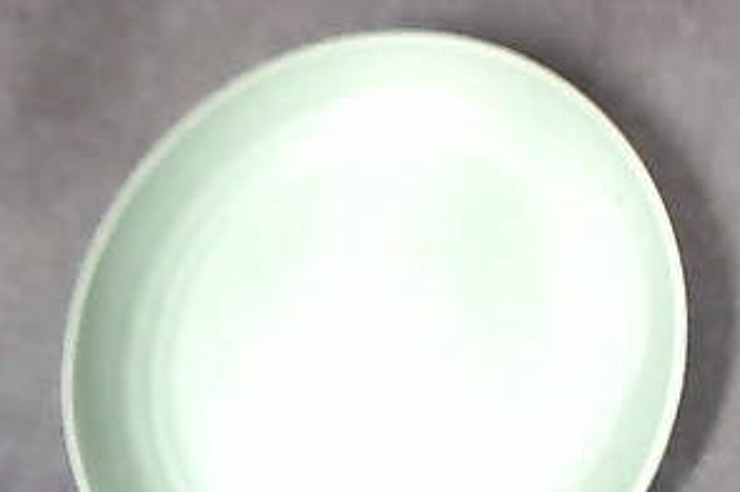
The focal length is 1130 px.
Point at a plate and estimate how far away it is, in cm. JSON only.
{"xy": [377, 335], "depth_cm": 35.9}
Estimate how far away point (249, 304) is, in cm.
37.5
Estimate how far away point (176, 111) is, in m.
0.406
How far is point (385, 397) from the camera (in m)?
0.353
